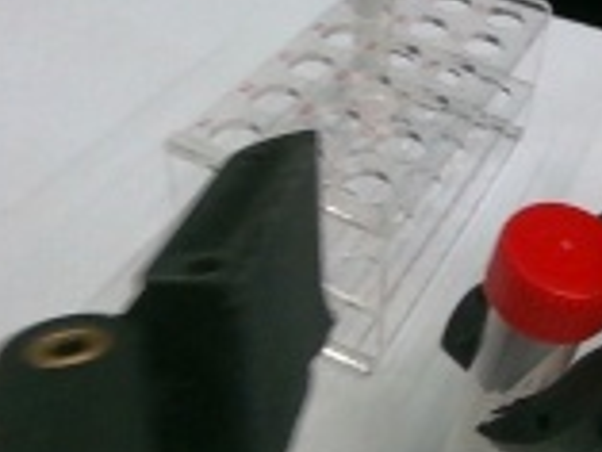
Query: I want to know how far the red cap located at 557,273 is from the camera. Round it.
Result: Roughly 0.12 m
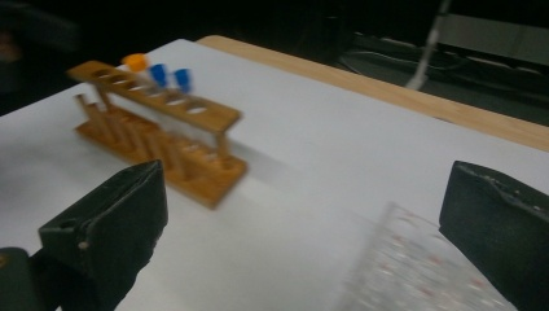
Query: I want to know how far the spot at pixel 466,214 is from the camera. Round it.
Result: Roughly 0.08 m
